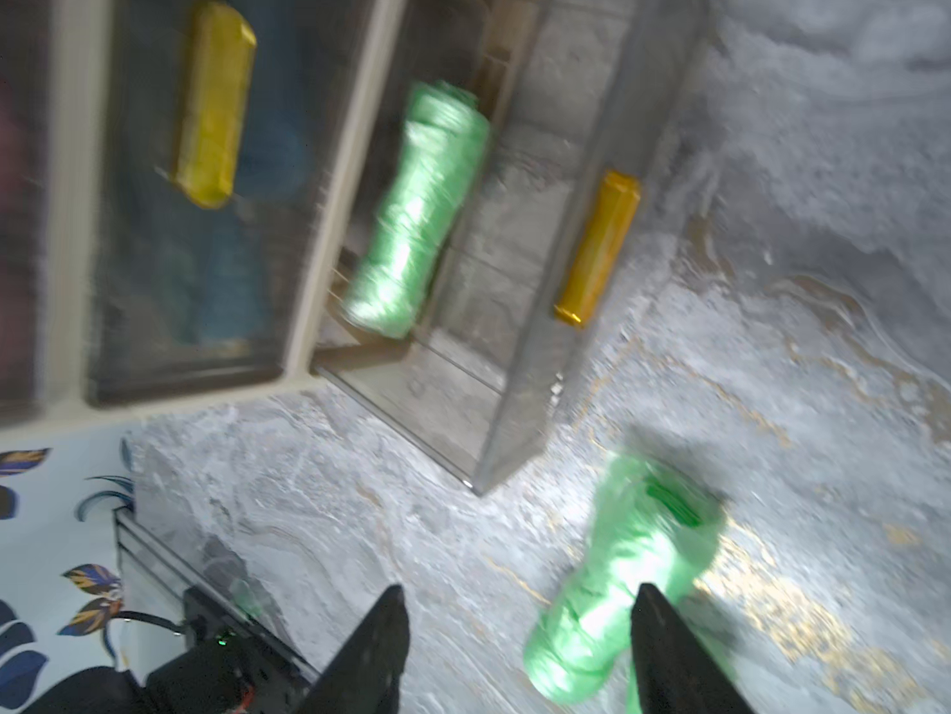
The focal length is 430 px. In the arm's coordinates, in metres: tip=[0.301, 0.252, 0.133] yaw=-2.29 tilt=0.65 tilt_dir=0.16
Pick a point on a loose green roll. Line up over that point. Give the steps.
Loose green roll: pixel (626, 575)
Spot straight below the gripper: (647, 479)
Offset right in the picture ≈ -0.004 m
Offset up in the picture ≈ -0.034 m
Picture right, in the arm's axes = (cos(yaw), sin(yaw)) = (cos(-2.29), sin(-2.29)) = (-0.659, -0.752)
Picture up, in the arm's axes = (-sin(yaw), cos(yaw)) = (0.752, -0.659)
Move = offset right × picture right + offset up × picture up = -0.004 × (-0.659, -0.752) + (-0.034) × (0.752, -0.659) = (-0.023, 0.025) m
Goal = tip + move = (0.301, 0.252) + (-0.023, 0.025) = (0.278, 0.277) m
Distance to move = √((-0.023)² + 0.025²) = 0.034 m
Already lined up (within 0.02 m)? 0.034 ≥ 0.02, so no
